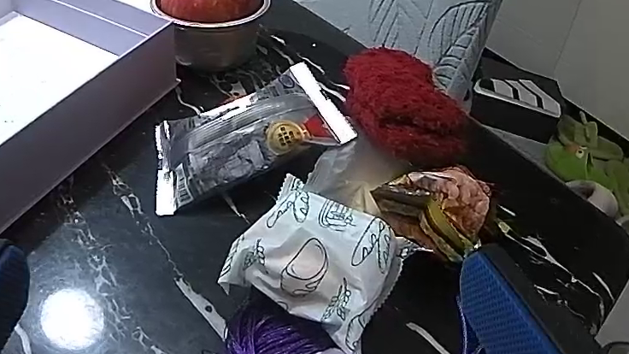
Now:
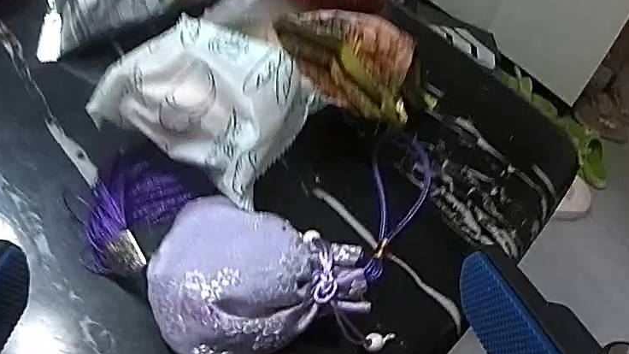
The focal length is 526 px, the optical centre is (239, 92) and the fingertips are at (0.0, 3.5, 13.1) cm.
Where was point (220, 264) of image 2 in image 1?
out of view
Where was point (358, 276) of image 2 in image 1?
out of view
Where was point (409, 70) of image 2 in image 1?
[487, 213]
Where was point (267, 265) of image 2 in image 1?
out of view
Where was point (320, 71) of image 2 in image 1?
[411, 223]
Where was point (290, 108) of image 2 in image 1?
[390, 268]
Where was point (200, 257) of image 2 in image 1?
out of view
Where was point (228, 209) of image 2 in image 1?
out of view
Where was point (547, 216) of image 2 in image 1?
[605, 317]
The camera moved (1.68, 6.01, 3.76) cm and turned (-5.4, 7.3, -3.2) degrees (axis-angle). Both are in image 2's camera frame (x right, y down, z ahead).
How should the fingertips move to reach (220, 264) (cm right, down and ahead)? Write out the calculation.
In image 1: out of view, so can't triangulate
Estimated depth ≈ 17.1 cm
Right of the camera ≈ -0.6 cm
Down from the camera ≈ 5.8 cm
From the fingertips = (right, down, depth) − fingertips = (-0.6, 5.8, 17.1) − (0.0, 3.5, 13.1) = (-0.6, 2.3, 4.0) cm
Between the fingers? no
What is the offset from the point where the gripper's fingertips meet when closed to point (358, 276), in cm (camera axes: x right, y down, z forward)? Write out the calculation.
In image 1: out of view, so can't triangulate
Estimated depth ≈ 17.8 cm
Right of the camera ≈ 4.3 cm
Down from the camera ≈ 6.7 cm
From the fingertips = (right, down, depth) − fingertips = (4.3, 6.7, 17.8) − (0.0, 3.5, 13.1) = (4.3, 3.2, 4.7) cm
Between the fingers? no
